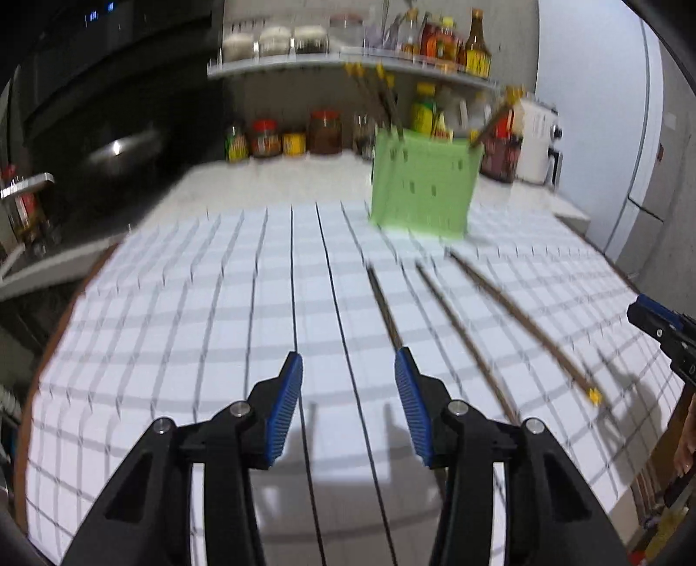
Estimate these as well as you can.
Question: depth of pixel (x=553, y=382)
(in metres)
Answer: About 0.183 metres.

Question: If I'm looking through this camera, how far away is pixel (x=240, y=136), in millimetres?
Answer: Somewhere near 610 millimetres.

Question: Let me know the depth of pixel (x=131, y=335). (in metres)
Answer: 0.204 metres from the camera.

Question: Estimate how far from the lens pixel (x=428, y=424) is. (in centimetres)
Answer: Close to 6.9 centimetres.

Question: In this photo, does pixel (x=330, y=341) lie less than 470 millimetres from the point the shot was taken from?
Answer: yes

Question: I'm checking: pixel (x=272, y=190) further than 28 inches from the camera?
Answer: no

